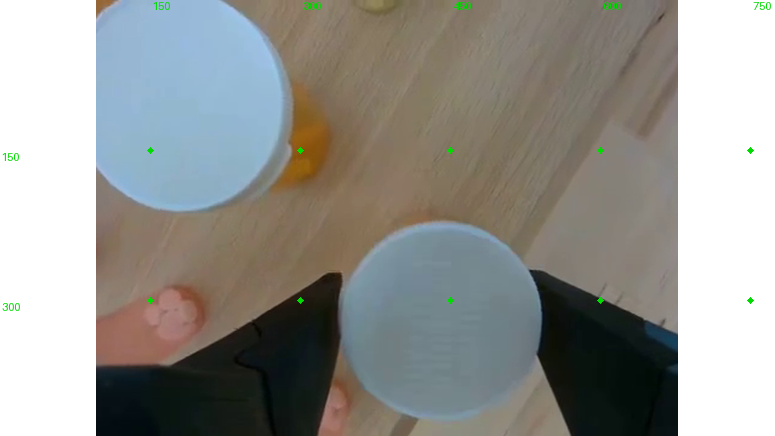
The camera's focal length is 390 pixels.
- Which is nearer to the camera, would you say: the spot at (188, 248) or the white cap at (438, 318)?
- The white cap at (438, 318).
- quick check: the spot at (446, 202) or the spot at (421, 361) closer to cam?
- The spot at (421, 361).
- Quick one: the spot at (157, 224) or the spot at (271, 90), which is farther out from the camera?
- The spot at (157, 224).
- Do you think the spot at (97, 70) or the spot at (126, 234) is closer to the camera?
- The spot at (97, 70).
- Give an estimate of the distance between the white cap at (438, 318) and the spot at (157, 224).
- Around 12.2 centimeters.
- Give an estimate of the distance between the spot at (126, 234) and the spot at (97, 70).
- Around 9.3 centimeters.
